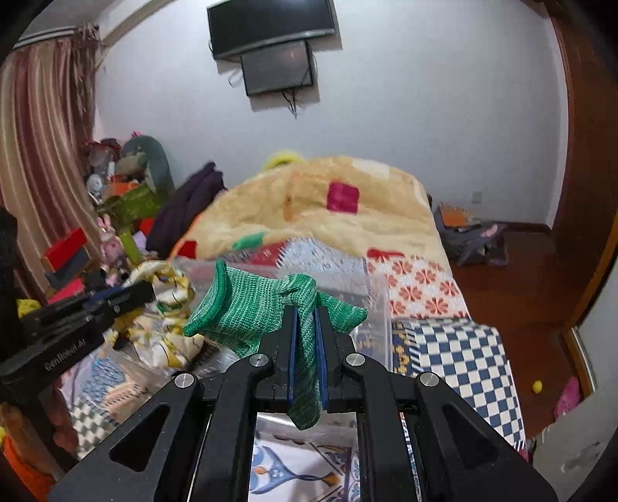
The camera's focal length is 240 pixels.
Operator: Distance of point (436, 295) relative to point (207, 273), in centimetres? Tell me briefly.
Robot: ~36.0 cm
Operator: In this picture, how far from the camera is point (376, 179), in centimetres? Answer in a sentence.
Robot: Its depth is about 62.8 cm.
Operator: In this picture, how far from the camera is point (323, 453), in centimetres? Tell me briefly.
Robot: Depth: 15.1 cm.
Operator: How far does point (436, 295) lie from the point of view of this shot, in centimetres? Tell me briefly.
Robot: Depth: 35.9 cm.
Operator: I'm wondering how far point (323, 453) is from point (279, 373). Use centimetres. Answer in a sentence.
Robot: It's about 15.2 cm.
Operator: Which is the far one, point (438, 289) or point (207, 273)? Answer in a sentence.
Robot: Point (438, 289) sits farther back.
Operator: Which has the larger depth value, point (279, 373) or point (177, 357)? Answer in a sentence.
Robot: Point (177, 357) is deeper.
